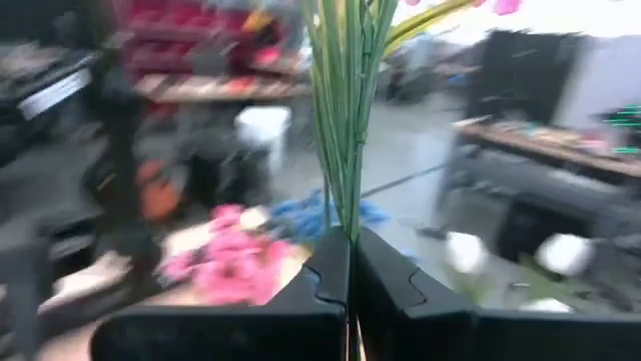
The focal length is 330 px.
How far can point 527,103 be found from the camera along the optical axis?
9.104ft

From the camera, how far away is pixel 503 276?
7.251ft

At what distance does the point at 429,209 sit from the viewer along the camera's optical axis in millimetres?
2994

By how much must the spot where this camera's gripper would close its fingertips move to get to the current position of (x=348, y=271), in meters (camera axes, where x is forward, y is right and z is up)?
(-0.036, -0.005, -0.002)

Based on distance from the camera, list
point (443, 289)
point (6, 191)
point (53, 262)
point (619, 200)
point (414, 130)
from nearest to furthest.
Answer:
point (443, 289) → point (53, 262) → point (619, 200) → point (6, 191) → point (414, 130)

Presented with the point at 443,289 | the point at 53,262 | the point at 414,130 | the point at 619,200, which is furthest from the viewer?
the point at 414,130

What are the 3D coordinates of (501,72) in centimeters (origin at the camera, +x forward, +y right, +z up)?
(286.7, 159.8, 97.6)

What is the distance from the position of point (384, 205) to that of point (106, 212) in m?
2.65

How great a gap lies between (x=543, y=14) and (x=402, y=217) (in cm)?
209.5

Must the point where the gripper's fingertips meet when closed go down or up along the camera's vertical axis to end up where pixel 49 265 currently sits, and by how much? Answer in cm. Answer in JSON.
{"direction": "down", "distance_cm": 4.1}

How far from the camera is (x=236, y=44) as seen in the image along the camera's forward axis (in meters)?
3.94

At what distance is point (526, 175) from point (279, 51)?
318.1 centimetres

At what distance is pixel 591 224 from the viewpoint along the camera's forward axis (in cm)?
203.2

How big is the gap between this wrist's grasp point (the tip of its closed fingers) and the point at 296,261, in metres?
0.71

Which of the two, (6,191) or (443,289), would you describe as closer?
(443,289)

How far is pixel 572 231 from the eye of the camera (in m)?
2.09

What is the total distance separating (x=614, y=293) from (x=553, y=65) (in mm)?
1766

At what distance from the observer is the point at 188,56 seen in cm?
366.4

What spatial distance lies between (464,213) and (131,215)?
2.93m

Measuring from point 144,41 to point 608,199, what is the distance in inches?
169.87

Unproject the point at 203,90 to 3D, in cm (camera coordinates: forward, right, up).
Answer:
(323.2, -118.2, 91.6)

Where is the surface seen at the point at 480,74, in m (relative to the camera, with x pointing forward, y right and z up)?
(2.964, 1.457, 0.990)

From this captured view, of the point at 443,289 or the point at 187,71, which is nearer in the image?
the point at 443,289

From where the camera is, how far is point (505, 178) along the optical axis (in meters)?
2.51

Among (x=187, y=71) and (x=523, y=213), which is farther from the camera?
(x=187, y=71)

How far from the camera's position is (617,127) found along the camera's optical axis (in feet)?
7.69

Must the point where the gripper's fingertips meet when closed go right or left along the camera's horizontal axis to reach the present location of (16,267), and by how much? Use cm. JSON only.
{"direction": "left", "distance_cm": 20.5}
